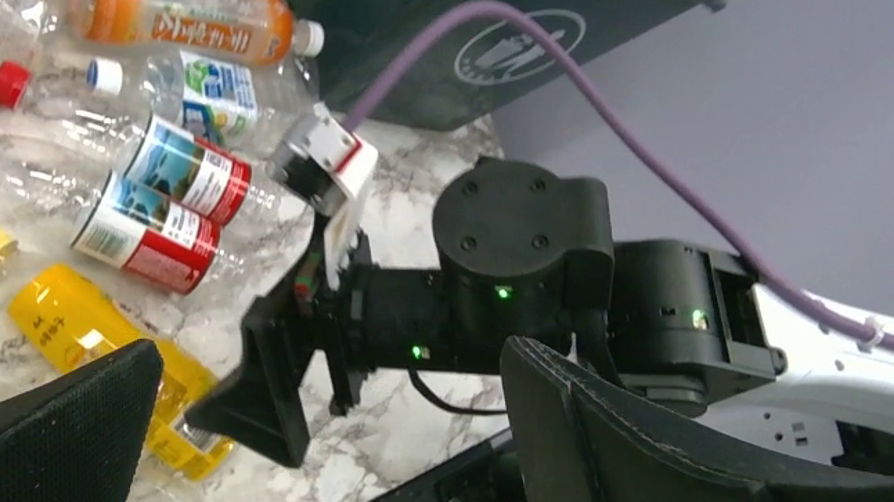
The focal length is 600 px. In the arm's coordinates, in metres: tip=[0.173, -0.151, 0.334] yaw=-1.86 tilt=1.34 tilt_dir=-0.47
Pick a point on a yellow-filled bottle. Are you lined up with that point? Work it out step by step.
Yellow-filled bottle: at (65, 314)
Going straight down, the gripper lands at: (25, 457)
Error right in the image ≈ -0.003 m
Error up in the image ≈ 0.085 m
Image right, in the arm's axes = (cos(yaw), sin(yaw)) = (cos(-1.86), sin(-1.86)) = (-0.285, -0.958)
Image up, in the arm's axes = (-sin(yaw), cos(yaw)) = (0.958, -0.285)
Move = error right · image right + error up · image up = -0.003 · (-0.285, -0.958) + 0.085 · (0.958, -0.285) = (0.082, -0.021) m
New position = tip + move = (0.173, -0.151) + (0.082, -0.021) = (0.255, -0.172) m
Distance to move = √(0.082² + (-0.021)²) = 0.085 m
Lined up (within 0.02 m)? 0.085 ≥ 0.02, so no
